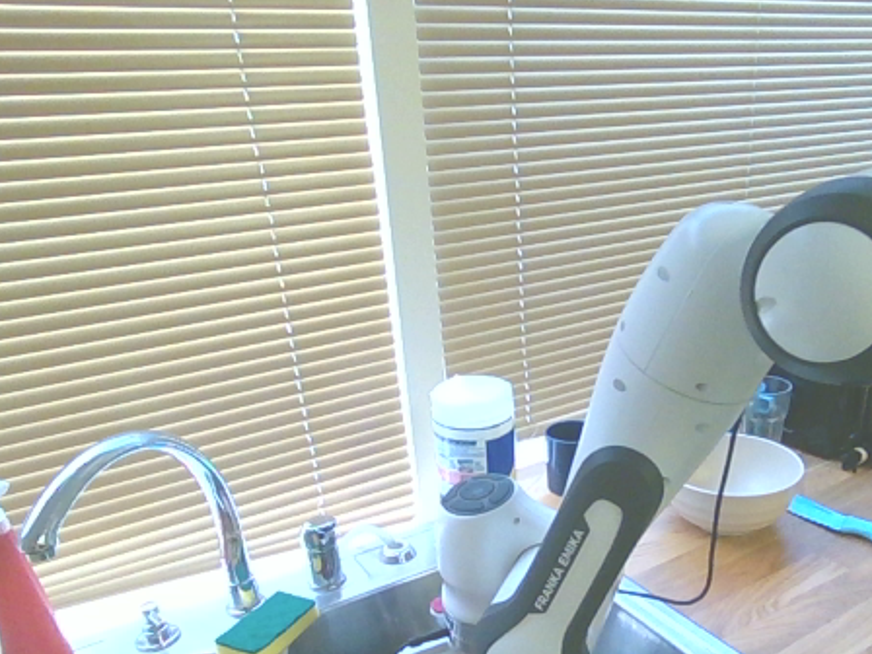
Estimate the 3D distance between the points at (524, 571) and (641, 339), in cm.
24.2
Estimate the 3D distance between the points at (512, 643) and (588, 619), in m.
0.067
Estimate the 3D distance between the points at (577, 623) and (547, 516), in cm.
13.3
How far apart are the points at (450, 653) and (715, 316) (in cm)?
45.0
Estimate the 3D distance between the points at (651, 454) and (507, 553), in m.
0.216
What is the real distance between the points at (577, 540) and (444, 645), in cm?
28.5
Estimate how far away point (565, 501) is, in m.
0.552
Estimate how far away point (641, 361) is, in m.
0.520
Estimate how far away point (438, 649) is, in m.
0.774
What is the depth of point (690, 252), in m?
0.483
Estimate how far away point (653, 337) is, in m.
0.509
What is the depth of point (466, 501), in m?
0.690
